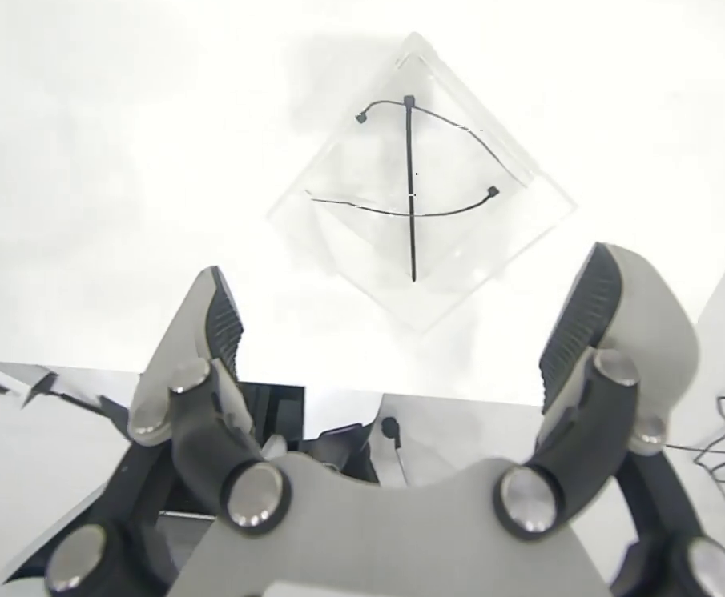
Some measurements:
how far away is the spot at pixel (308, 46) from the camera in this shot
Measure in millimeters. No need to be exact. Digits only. 146
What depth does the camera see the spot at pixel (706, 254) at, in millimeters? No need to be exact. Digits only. 182
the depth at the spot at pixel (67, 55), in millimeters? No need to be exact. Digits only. 161
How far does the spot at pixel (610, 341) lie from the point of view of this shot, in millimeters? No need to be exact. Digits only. 72
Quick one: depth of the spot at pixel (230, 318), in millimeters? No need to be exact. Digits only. 111
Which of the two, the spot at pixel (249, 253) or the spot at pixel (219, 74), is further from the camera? spot at pixel (249, 253)
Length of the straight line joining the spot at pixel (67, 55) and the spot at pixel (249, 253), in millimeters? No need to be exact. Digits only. 120
